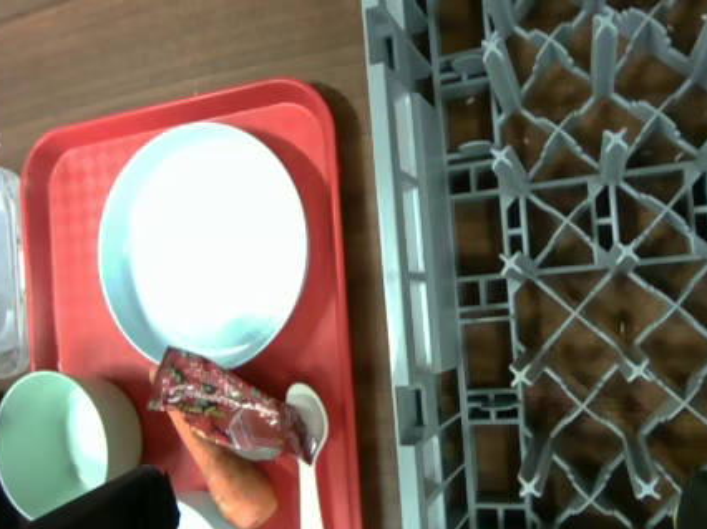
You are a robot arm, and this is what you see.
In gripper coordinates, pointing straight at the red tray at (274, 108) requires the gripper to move up.
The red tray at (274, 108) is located 36.5 centimetres from the end effector's fingertips.
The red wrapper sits 29.0 centimetres from the gripper's fingertips.
